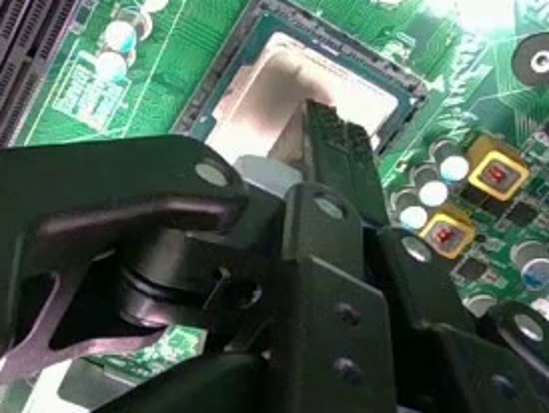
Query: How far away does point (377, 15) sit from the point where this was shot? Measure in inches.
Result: 6.3 in
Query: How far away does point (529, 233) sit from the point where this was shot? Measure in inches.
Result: 7.5 in
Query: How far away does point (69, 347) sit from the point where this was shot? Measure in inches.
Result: 4.1 in
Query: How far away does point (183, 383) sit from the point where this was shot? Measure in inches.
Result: 3.1 in
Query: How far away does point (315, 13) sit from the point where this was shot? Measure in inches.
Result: 6.3 in
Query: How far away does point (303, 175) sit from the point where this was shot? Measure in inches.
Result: 5.7 in
